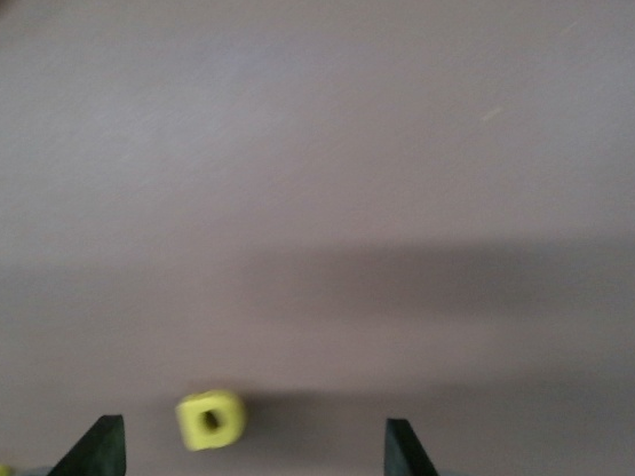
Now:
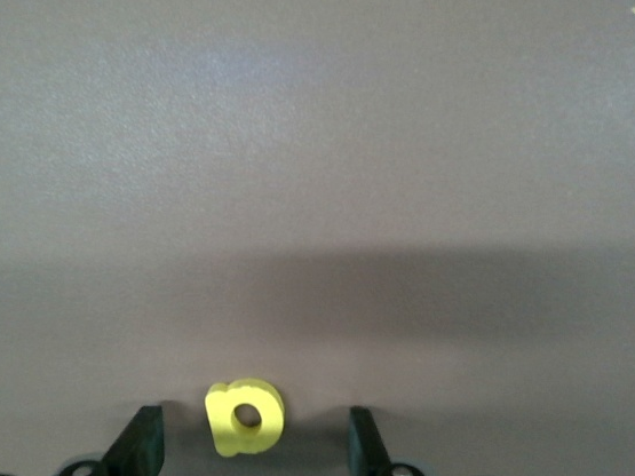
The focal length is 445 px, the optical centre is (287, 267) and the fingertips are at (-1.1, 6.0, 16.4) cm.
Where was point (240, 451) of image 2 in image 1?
[209, 446]
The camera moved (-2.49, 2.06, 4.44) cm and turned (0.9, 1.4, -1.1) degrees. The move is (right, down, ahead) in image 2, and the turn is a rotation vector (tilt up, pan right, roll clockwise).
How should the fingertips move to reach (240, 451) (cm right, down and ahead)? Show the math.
Same point in image 1: (209, 446)
Lens distortion: small
Without the rotation = (209, 446) rotated by (-0.9, -1.4, 1.1) degrees = (194, 453)
Parallax in x = 194 - 240 = -46 px
Pixels from centre = 194 - 287 = -93 px
Depth = (focal length · move right - pixels from centre · move ahead) / parallax = (445 · (-2.49) - (-93) · 4.44) / (-46) = (-1108.05 - (-412.92)) / (-46) = -695.13 / (-46) = 15.1 cm
Right of the camera = (x - centre x) · depth / focal length = (240 - 287) · 15.1 / 445 = -1.6 cm
Down from the camera = (y - centre y) · depth / focal length = (451 - 267) · 15.1 / 445 = 6.2 cm
From the fingertips = (right, down, depth) - fingertips = (-1.6, 6.2, 15.1) - (-1.1, 6.0, 16.4) = (-0.5, 0.2, -1.3) cm
Is that point where the fingertips would close? yes
